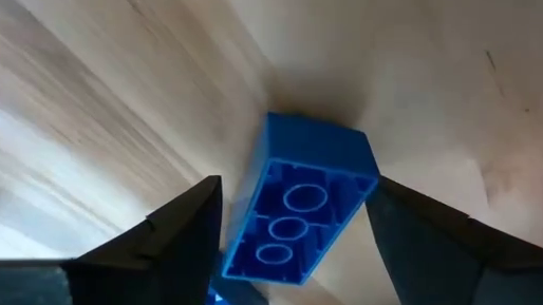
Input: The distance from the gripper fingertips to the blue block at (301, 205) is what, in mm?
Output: 5 mm.
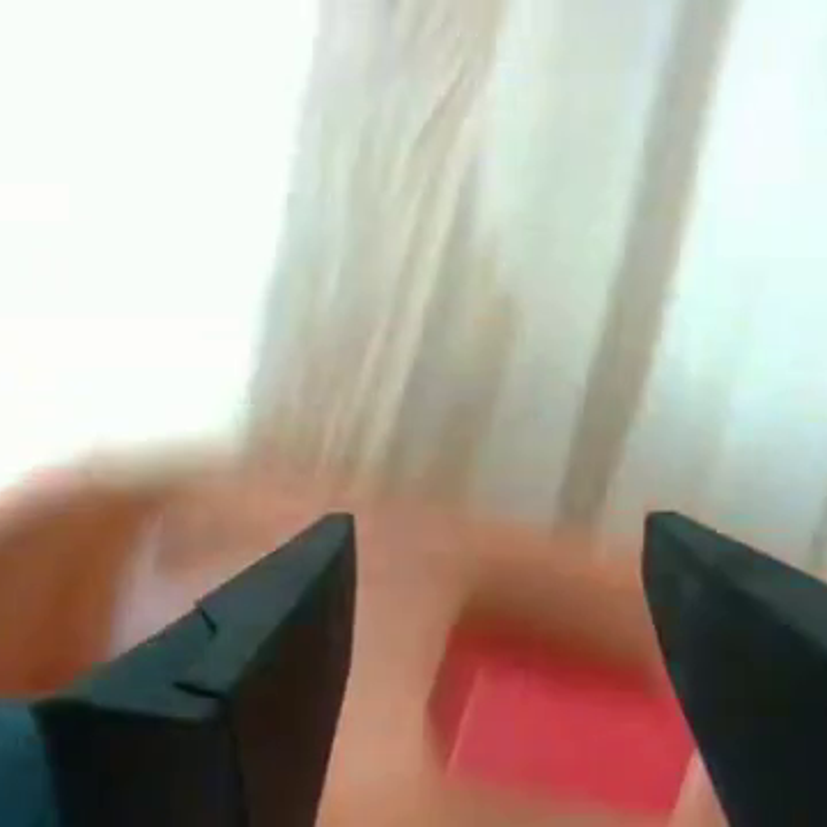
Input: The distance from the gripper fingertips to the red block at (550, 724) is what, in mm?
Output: 89 mm.
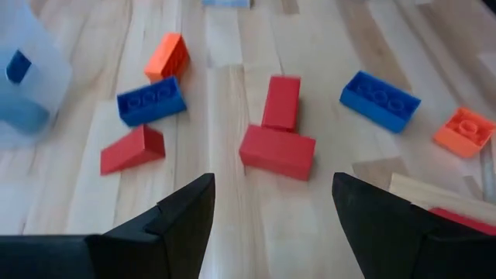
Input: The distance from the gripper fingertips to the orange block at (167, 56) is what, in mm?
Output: 223 mm.
